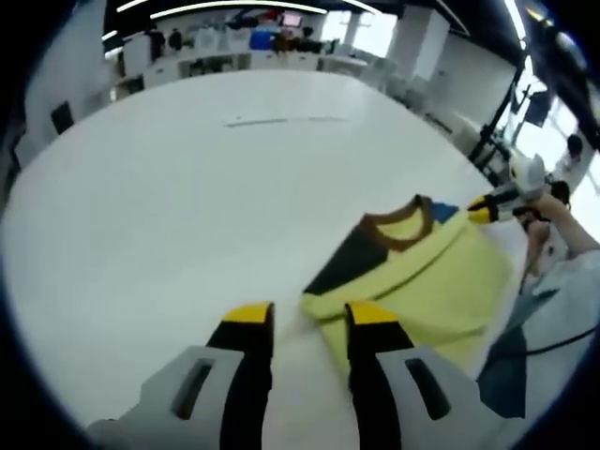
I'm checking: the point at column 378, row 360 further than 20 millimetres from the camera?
Yep.
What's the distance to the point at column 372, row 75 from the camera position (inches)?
68.2
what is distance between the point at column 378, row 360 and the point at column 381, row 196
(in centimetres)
25.5
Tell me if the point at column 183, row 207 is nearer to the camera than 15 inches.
Yep.
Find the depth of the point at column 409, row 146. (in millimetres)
424
